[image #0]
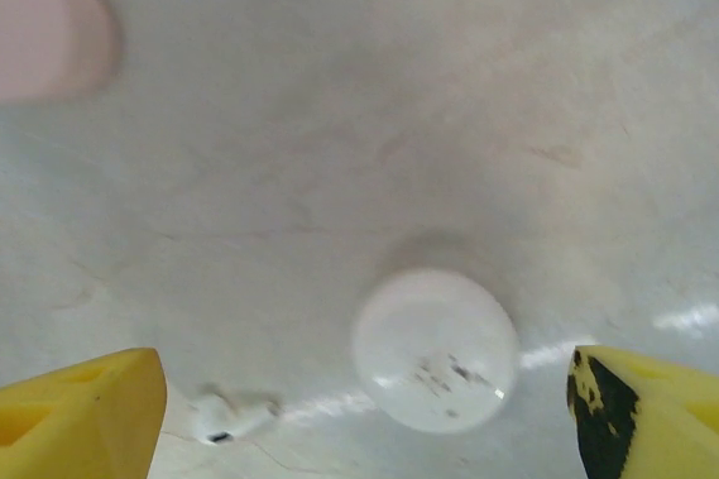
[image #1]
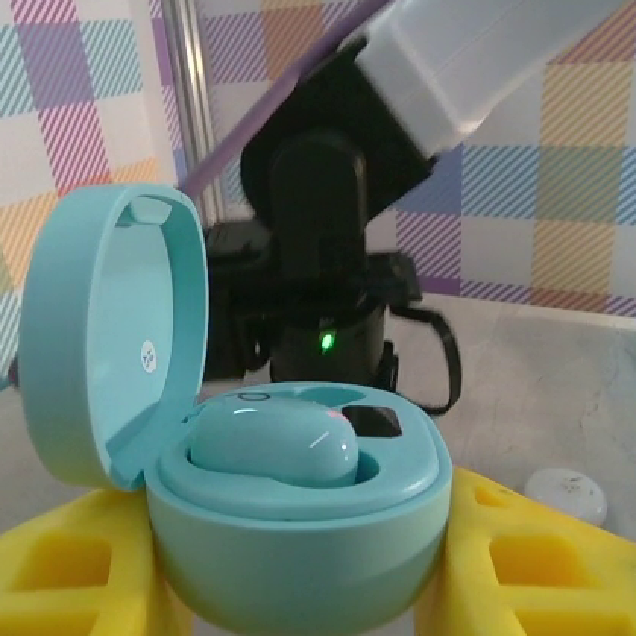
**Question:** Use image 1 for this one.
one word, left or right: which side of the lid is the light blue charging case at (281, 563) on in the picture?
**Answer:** Right

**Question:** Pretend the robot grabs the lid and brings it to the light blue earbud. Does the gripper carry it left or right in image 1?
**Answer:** Right

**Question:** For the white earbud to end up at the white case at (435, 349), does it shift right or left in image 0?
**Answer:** Right

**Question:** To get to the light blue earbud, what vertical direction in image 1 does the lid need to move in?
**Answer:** Down

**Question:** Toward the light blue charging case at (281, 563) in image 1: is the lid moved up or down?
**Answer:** Down

